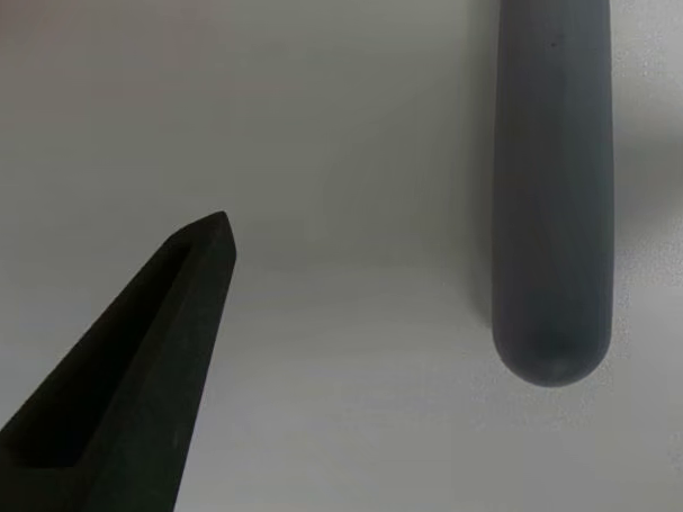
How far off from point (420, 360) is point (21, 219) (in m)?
0.090

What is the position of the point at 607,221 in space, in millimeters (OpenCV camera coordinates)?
(49, -7, 129)

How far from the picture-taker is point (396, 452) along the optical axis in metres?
0.171

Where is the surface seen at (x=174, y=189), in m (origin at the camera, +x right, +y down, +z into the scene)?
(-0.034, -0.014, 0.159)

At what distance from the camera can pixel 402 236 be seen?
0.155 m

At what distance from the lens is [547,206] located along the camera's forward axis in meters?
0.128

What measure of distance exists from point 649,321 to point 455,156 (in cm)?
5.6

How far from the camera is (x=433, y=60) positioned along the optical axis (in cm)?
14.3

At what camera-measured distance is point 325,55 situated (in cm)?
14.6

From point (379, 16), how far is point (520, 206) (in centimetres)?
4.7

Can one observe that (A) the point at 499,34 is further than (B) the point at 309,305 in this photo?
No

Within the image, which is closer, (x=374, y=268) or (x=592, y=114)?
(x=592, y=114)

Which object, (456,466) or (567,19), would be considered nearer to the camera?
(567,19)

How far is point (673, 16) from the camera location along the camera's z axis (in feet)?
0.437

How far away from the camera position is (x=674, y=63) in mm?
136

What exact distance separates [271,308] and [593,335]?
0.070 m

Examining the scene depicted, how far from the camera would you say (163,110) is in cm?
15.5

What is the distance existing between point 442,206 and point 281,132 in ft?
0.119

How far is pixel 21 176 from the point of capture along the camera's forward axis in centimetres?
16.4

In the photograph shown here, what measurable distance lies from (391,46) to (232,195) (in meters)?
0.045

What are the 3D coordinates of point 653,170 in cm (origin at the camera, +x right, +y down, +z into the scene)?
(6.4, -1.8, 14.2)
